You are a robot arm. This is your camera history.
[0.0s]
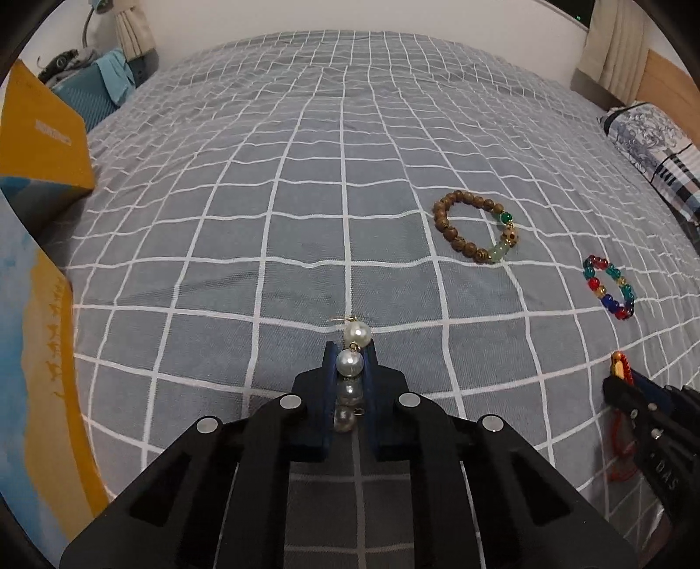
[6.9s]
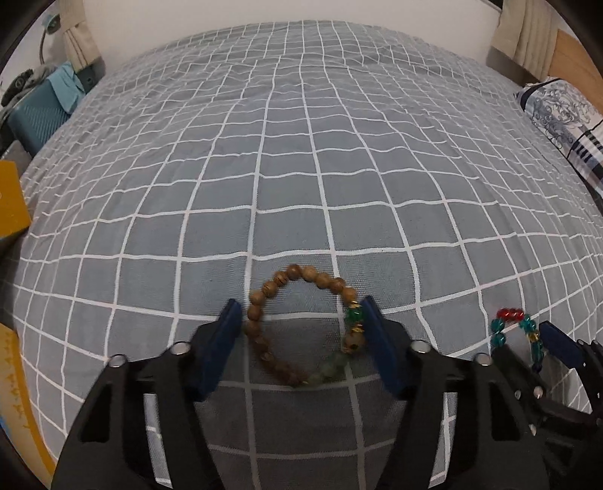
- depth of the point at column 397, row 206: 0.153 m
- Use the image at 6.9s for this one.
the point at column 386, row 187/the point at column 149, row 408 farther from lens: The point at column 386, row 187
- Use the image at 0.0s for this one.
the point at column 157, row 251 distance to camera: 0.145 m
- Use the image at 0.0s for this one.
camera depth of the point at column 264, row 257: 0.145 m
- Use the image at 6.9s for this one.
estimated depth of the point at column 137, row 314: 0.110 m
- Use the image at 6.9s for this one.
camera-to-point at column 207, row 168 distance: 0.181 m
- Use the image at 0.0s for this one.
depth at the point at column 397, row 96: 0.350 m
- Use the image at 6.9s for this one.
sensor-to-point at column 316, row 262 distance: 0.128 m
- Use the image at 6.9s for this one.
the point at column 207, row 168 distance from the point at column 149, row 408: 0.183 m
